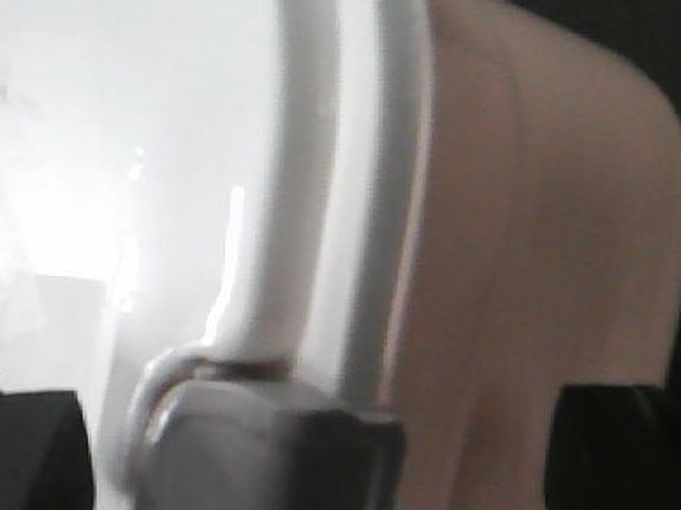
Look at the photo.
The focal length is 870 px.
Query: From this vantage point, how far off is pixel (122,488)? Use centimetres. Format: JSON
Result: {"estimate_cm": 13.1}
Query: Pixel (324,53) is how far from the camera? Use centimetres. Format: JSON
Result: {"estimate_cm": 10.9}
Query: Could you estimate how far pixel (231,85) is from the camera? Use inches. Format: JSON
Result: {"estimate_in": 4.6}
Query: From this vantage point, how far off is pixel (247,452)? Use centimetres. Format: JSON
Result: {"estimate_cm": 10.8}
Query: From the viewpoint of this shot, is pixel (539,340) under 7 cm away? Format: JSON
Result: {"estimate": false}
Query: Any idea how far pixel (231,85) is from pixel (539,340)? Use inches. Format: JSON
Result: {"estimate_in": 3.3}
